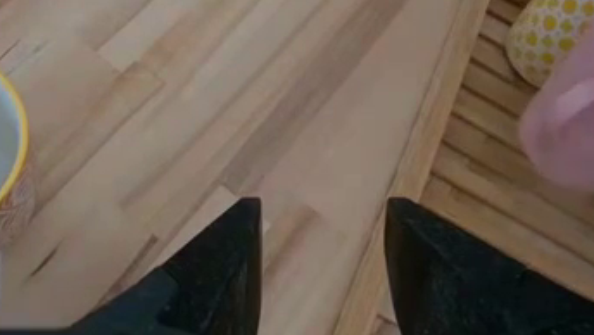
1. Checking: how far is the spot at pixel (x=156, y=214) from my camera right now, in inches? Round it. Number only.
14
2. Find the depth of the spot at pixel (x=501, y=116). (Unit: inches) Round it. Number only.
17
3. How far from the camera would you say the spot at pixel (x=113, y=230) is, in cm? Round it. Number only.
34
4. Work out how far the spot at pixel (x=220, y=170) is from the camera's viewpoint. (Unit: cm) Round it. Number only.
37
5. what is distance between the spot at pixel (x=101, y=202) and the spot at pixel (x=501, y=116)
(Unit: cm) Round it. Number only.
30
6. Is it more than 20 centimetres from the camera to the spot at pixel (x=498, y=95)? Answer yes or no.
yes
